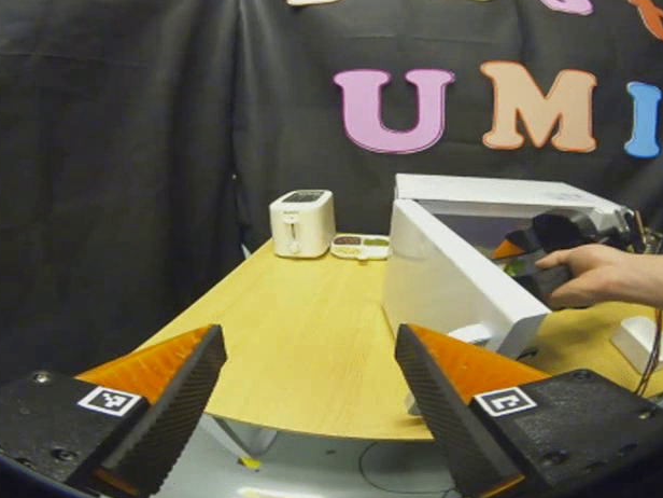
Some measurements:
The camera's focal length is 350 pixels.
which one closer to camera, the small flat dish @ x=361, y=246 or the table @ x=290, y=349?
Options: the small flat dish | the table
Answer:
the table
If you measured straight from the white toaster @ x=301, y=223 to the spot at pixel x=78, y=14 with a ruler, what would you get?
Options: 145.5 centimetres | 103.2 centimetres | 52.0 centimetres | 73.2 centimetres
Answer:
73.2 centimetres
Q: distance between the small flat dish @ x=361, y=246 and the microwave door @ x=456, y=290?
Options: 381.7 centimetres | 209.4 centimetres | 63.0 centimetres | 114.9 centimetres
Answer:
63.0 centimetres
